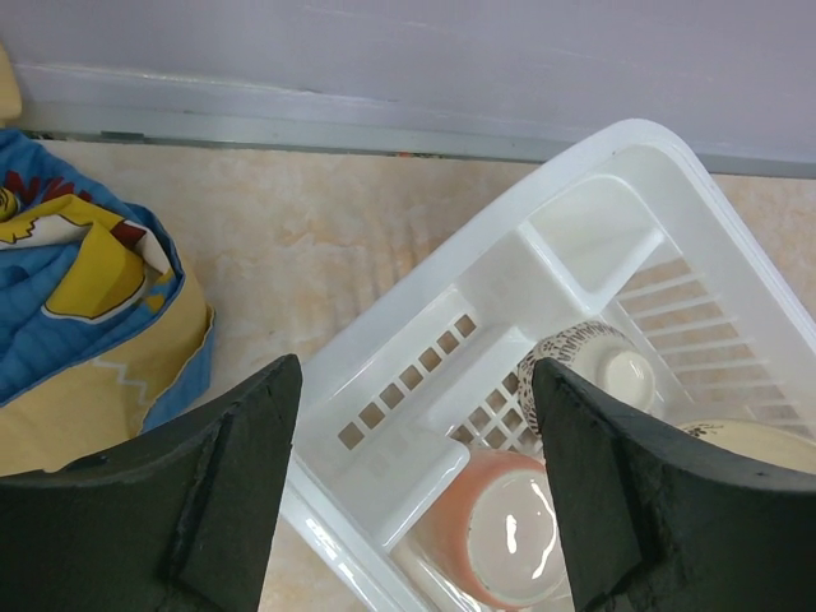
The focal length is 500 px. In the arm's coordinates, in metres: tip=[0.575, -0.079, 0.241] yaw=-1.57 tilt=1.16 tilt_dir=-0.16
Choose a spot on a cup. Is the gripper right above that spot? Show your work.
Cup: pixel (488, 534)
Spot straight below the gripper: (317, 409)
Gap right in the picture ≈ 0.083 m
Gap up in the picture ≈ -0.071 m
Picture right, in the arm's axes = (cos(yaw), sin(yaw)) = (cos(-1.57), sin(-1.57)) = (0.001, -1.000)
Picture up, in the arm's axes = (-sin(yaw), cos(yaw)) = (1.000, 0.001)
Move = gap right × picture right + gap up × picture up = 0.083 × (0.001, -1.000) + (-0.071) × (1.000, 0.001) = (-0.071, -0.083) m
New position = tip + move = (0.575, -0.079) + (-0.071, -0.083) = (0.504, -0.162) m
Length of the move = √((-0.071)² + (-0.083)²) = 0.109 m
Lined up (within 0.02 m)? 0.109 ≥ 0.02, so no
